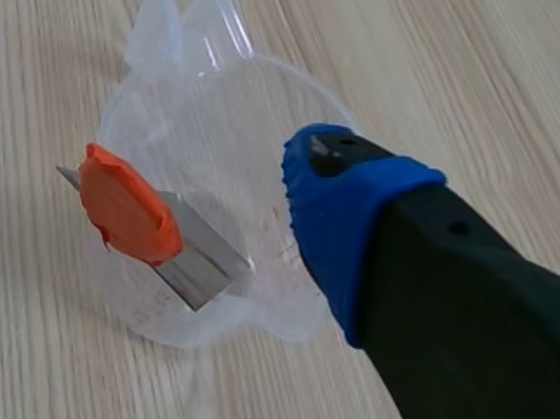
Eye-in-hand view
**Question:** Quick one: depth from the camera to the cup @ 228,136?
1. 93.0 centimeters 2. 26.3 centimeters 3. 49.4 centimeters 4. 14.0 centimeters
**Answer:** 2

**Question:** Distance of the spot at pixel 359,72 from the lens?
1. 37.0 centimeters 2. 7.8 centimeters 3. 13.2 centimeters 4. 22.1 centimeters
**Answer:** 1

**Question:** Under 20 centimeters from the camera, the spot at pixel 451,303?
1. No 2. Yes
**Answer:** 2

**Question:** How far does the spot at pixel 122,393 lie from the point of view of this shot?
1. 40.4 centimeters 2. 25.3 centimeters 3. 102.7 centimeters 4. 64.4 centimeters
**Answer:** 2

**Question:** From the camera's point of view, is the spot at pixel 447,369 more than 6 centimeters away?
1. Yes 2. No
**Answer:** 1

